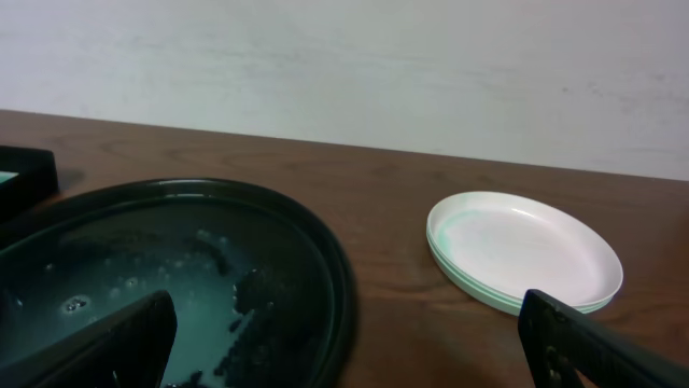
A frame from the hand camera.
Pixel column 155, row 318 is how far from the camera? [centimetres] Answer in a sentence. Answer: The camera is separated from pixel column 155, row 318 by 8.6 centimetres.
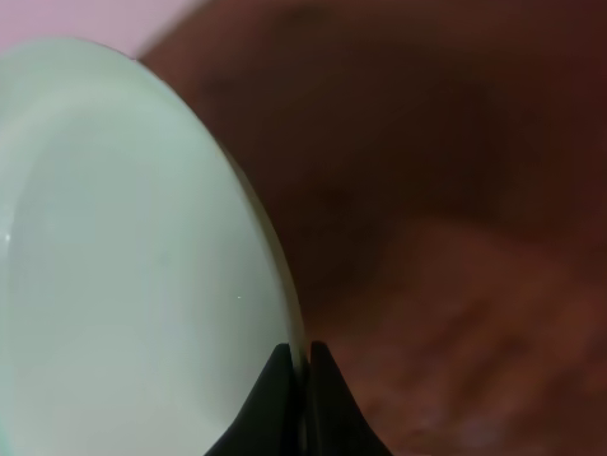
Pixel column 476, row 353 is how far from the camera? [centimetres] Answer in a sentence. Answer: The camera is separated from pixel column 476, row 353 by 18.6 centimetres.
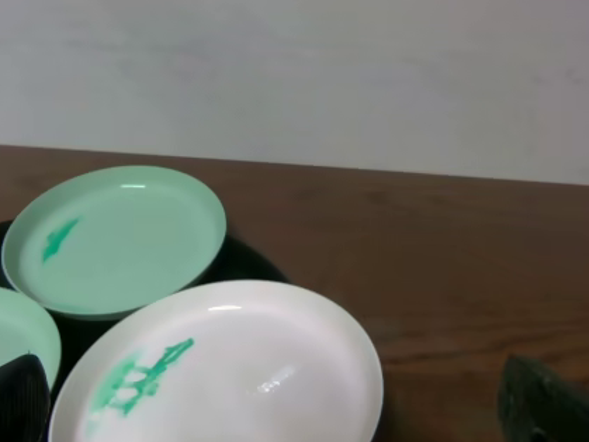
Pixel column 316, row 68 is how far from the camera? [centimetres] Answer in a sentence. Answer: The camera is separated from pixel column 316, row 68 by 54.5 centimetres.
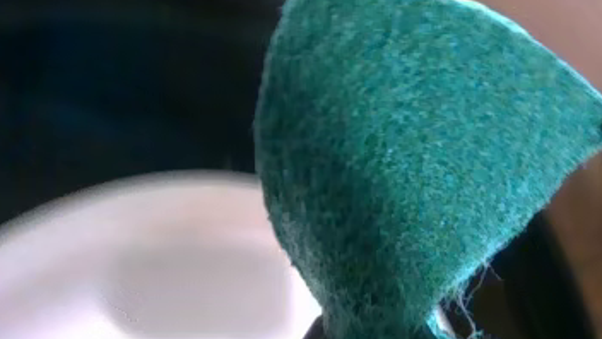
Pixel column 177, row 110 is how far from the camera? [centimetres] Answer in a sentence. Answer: The camera is separated from pixel column 177, row 110 by 18.3 centimetres.
